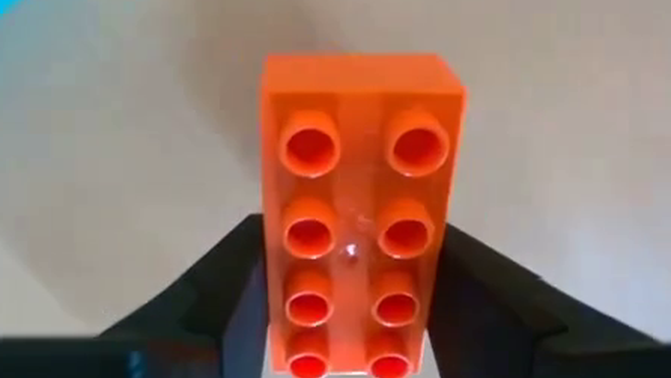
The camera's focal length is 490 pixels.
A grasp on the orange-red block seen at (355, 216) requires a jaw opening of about 3 cm.
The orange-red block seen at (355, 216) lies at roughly 8 cm from the camera.
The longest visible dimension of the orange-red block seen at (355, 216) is 6 cm.
